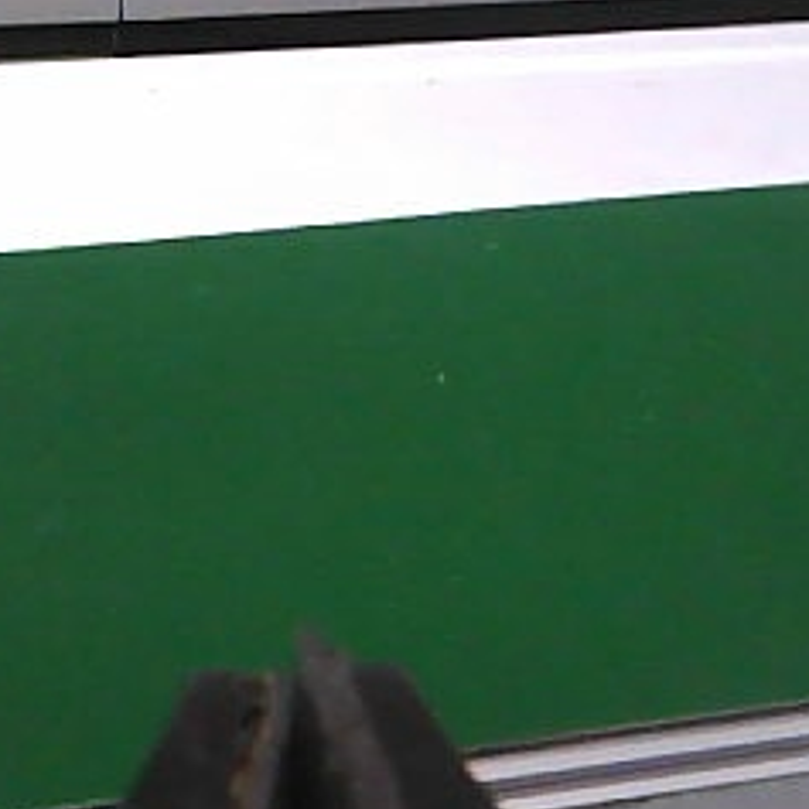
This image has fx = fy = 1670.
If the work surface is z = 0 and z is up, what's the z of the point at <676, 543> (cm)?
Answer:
7 cm
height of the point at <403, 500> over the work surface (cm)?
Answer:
7 cm
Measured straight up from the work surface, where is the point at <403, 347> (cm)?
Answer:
7 cm
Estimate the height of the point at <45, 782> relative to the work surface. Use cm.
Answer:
7 cm
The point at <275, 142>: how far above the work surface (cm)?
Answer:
0 cm
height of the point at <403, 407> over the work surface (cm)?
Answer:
7 cm
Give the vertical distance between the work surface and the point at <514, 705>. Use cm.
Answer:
7 cm
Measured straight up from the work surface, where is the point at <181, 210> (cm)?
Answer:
0 cm
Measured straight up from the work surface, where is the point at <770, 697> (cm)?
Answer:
7 cm
